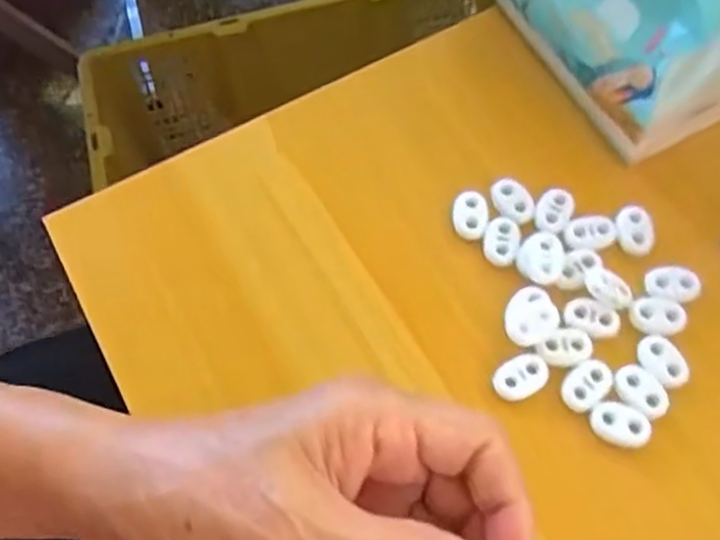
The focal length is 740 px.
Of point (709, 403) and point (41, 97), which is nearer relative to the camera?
point (709, 403)

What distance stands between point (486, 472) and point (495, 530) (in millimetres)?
17

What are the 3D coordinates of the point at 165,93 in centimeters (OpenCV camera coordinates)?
(-21.0, -19.0, 79.7)

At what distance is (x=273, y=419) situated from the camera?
0.23m

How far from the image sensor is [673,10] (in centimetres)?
28.8

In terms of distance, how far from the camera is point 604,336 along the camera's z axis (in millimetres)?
301

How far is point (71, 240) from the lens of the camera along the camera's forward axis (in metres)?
0.34

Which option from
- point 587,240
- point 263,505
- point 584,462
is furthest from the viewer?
point 587,240

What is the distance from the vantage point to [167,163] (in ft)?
1.11

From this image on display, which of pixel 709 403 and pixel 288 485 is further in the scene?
pixel 709 403

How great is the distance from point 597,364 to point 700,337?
0.153 feet

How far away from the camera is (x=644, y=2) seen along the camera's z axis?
11.60 inches

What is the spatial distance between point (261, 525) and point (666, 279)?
0.647 feet

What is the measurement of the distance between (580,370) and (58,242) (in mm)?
234

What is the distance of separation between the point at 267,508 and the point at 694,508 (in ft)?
0.55

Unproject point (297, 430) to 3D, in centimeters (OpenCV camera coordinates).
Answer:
(-1.9, 4.9, 22.4)

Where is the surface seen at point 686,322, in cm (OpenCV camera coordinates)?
(13.3, 2.1, 30.1)

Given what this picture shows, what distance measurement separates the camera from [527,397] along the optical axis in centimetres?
29.1

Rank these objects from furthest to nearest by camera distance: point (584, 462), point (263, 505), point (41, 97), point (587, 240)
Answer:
point (41, 97), point (587, 240), point (584, 462), point (263, 505)

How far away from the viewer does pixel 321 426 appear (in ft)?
0.73

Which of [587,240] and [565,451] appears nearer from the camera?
[565,451]

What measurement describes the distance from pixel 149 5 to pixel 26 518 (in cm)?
100.8

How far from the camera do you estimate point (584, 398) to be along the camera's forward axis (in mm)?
290
